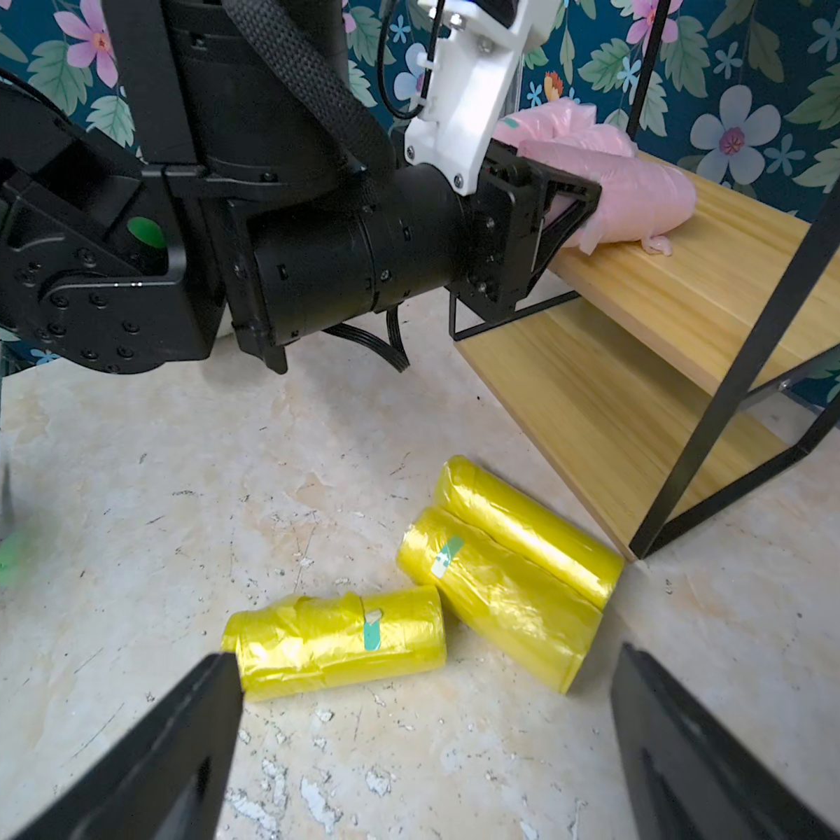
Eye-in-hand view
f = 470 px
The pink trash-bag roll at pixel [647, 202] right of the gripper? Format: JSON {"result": true}
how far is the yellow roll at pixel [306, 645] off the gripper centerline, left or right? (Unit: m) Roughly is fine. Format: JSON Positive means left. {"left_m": 0.07}
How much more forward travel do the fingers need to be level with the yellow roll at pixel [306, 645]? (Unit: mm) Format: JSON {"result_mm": 133}
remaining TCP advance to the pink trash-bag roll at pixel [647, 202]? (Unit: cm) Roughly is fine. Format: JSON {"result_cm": 29}
